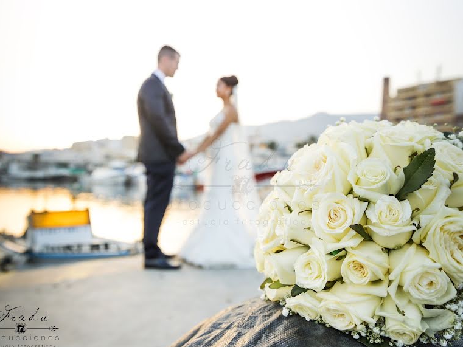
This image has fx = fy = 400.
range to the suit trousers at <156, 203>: 3.07 metres.
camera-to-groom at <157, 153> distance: 3.05 metres.
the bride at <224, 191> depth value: 3.43 metres.
